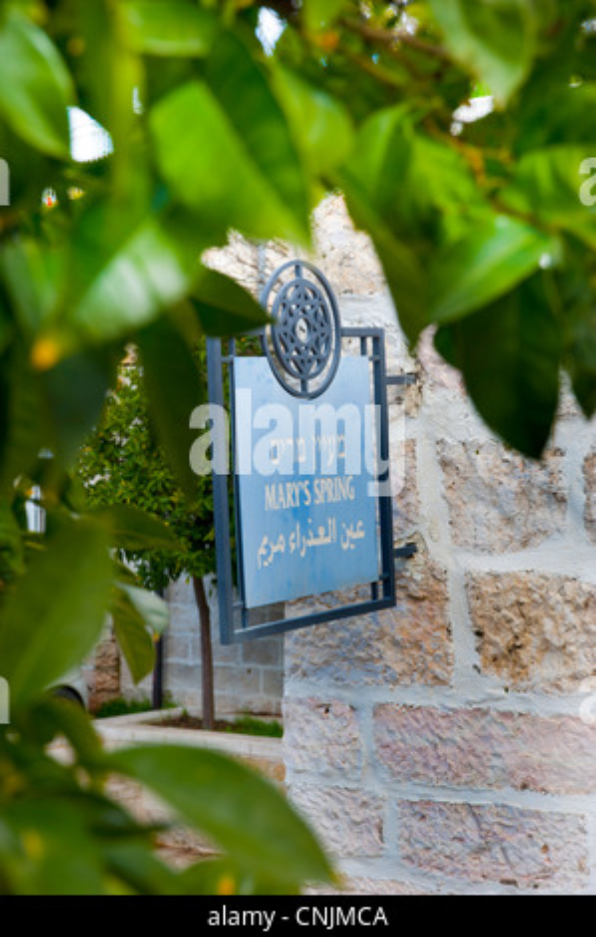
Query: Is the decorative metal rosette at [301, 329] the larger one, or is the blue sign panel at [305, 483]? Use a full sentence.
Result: When the decorative metal rosette at [301, 329] is compared to the blue sign panel at [305, 483], the one with the greater longest dimension is the blue sign panel.
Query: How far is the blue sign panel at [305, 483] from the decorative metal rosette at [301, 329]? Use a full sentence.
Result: The distance from the blue sign panel at [305, 483] to the decorative metal rosette at [301, 329] is 0.35 meters.
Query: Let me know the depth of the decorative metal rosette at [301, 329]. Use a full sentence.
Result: The depth of the decorative metal rosette at [301, 329] is 3.50 meters.
